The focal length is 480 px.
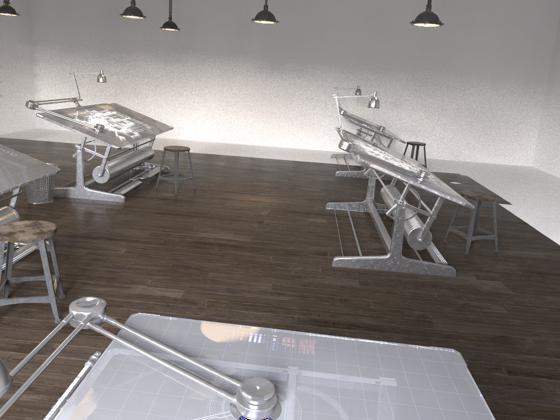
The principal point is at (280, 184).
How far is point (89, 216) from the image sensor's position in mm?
4724

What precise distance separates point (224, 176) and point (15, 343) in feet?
14.9

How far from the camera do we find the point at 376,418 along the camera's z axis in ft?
3.39

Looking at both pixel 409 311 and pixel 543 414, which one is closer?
pixel 543 414

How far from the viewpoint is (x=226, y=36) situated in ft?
31.9

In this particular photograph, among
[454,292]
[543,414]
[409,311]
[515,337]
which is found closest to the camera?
[543,414]

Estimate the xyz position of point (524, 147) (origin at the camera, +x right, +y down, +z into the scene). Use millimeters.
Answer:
(4967, -746, 9830)

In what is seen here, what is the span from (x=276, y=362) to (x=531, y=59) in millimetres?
10034

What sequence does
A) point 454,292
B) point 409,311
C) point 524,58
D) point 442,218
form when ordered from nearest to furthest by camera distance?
point 409,311 < point 454,292 < point 442,218 < point 524,58

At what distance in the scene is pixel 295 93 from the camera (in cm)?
987

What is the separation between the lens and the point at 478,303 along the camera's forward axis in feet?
11.2

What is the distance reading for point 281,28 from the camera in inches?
379

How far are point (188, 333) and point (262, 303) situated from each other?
76.3 inches

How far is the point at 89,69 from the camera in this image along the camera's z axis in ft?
32.9

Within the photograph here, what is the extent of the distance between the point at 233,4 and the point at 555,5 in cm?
618

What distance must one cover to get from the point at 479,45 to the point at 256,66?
4.39m

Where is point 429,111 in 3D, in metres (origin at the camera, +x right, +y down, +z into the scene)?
(3.02, -1.48, 9.79)

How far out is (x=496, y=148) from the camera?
9.86 m

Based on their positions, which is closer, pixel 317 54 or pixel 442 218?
pixel 442 218

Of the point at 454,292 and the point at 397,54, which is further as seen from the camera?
the point at 397,54

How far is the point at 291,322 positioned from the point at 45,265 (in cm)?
146

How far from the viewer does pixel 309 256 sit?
4.07 metres

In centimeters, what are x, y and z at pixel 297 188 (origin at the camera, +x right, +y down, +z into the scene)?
(23, 5, 651)
